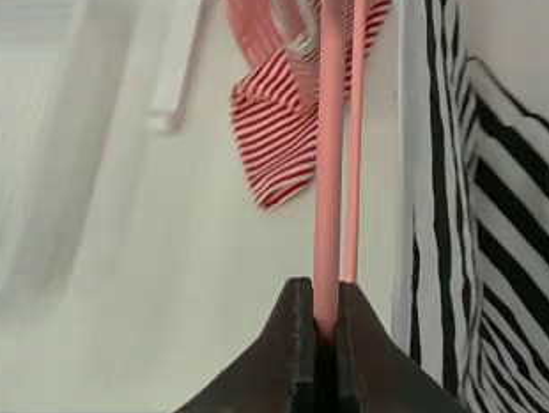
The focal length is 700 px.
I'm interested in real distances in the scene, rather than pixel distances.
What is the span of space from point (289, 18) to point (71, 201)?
34.1cm

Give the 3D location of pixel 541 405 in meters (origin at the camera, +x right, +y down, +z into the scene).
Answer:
(0.205, 0.153, 0.518)

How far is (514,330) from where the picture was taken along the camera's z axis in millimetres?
543

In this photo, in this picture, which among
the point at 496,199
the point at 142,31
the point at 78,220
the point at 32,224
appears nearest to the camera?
the point at 496,199

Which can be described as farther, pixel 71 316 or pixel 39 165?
pixel 71 316

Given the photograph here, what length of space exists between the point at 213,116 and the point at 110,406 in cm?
28.9

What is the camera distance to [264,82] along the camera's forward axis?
0.67 m

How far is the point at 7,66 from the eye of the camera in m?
0.80

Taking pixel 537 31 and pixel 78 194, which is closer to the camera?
pixel 537 31

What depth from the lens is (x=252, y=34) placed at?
710mm

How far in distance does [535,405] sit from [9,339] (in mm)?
476

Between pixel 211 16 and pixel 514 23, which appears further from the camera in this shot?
pixel 211 16

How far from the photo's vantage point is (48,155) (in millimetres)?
635

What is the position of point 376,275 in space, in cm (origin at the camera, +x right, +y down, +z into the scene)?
(8.8, 5.9, 59.0)

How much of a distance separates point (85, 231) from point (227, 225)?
0.481 ft

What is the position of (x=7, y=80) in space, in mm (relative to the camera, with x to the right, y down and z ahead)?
(-294, -140, 792)

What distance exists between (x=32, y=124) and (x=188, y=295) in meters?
0.27

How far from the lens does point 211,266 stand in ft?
2.10

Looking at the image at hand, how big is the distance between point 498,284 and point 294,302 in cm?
47.3

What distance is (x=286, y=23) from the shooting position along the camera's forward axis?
0.47 m

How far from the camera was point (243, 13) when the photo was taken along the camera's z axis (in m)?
0.71

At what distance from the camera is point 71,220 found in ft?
2.31

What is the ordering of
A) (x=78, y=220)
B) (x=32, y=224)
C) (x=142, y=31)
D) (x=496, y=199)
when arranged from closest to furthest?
(x=496, y=199) → (x=32, y=224) → (x=78, y=220) → (x=142, y=31)
